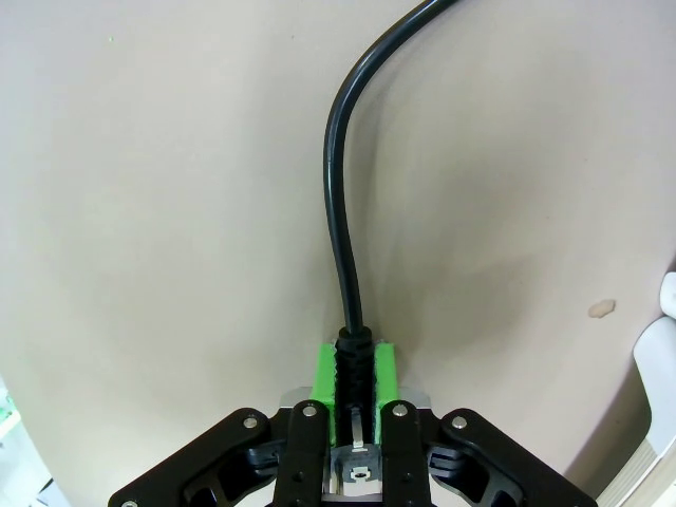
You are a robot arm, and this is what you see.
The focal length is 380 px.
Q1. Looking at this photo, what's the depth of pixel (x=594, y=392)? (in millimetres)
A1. 171 mm

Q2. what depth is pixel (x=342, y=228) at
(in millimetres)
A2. 133 mm

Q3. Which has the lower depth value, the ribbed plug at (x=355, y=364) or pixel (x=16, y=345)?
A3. The ribbed plug at (x=355, y=364)

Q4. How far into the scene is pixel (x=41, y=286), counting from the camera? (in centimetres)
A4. 16.1 cm

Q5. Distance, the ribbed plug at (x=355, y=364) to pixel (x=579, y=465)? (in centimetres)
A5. 19.4 cm

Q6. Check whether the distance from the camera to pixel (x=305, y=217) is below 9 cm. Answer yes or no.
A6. No

